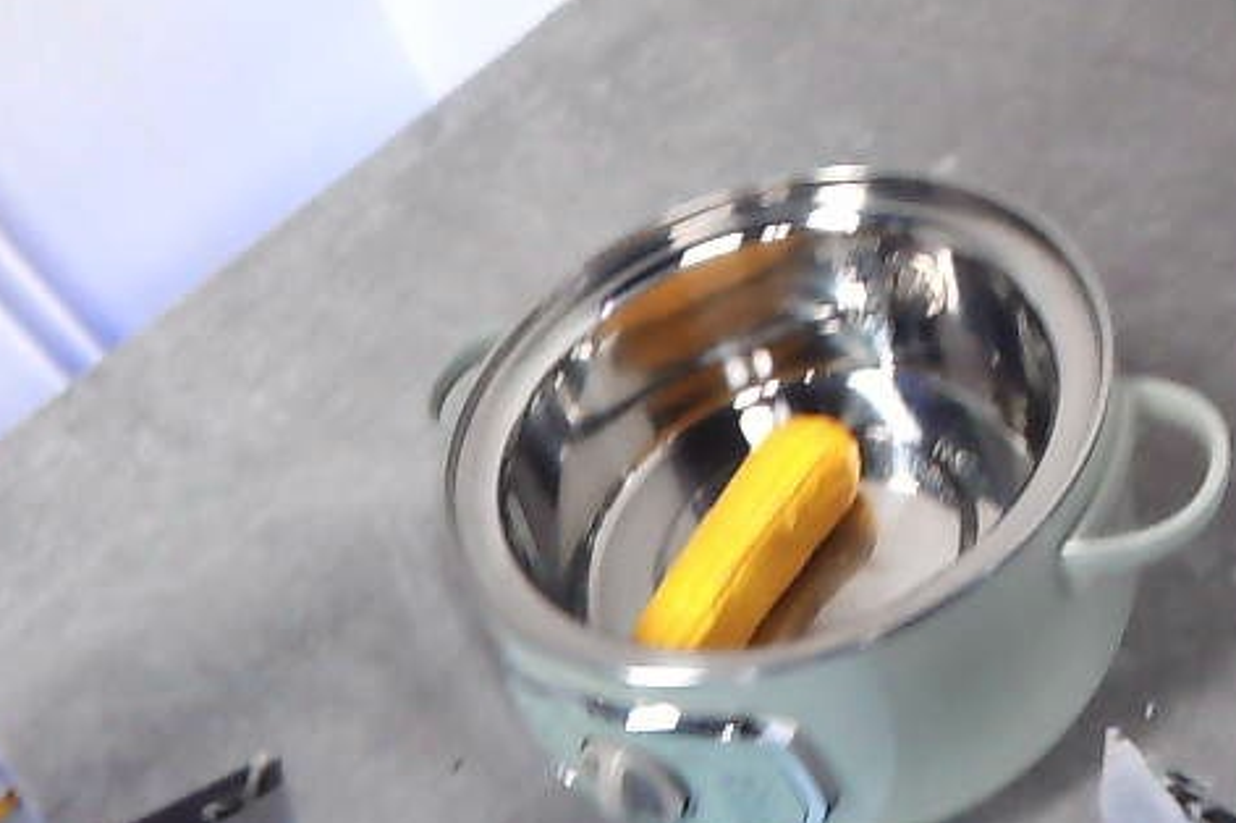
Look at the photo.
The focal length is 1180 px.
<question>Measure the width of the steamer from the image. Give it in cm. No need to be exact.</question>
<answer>24 centimetres.</answer>
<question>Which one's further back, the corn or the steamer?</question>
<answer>The corn.</answer>
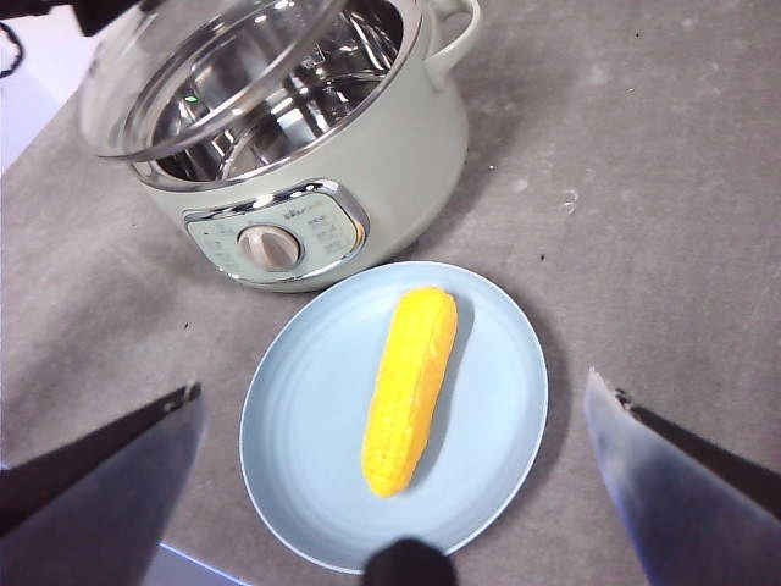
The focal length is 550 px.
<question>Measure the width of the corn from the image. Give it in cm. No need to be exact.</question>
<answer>4 centimetres.</answer>
